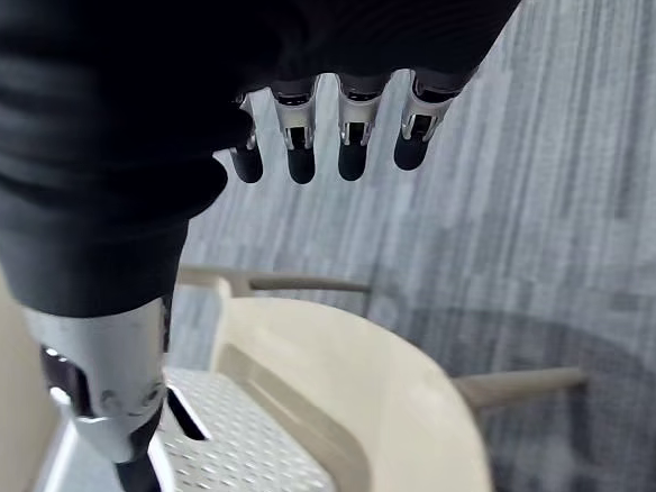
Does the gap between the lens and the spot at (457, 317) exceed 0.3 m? yes
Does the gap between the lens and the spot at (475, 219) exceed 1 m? no
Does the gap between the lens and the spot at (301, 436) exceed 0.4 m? no
